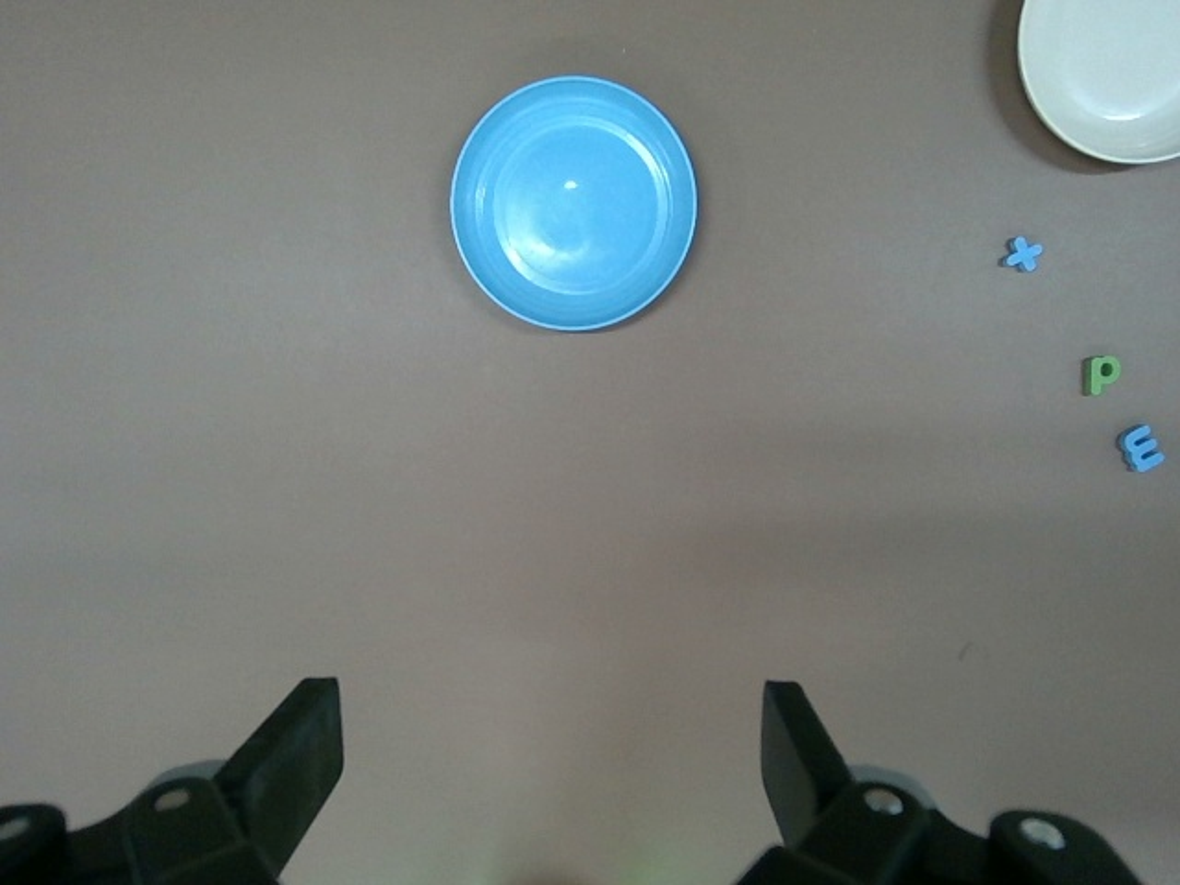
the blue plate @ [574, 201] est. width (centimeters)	20.0
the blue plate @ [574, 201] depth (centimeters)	59.1
